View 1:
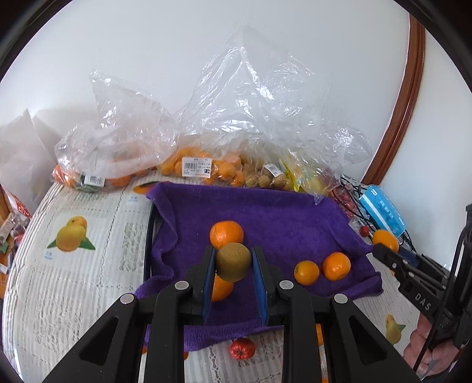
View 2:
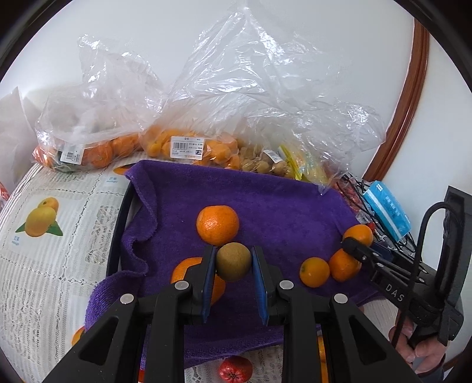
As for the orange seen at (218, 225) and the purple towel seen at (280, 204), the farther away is the purple towel.
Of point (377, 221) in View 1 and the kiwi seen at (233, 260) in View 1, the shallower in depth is the kiwi seen at (233, 260) in View 1.
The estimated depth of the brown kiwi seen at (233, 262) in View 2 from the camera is 10.6 centimeters.
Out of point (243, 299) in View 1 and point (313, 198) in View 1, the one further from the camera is point (313, 198) in View 1.
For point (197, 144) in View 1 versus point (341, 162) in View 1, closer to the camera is point (341, 162) in View 1.
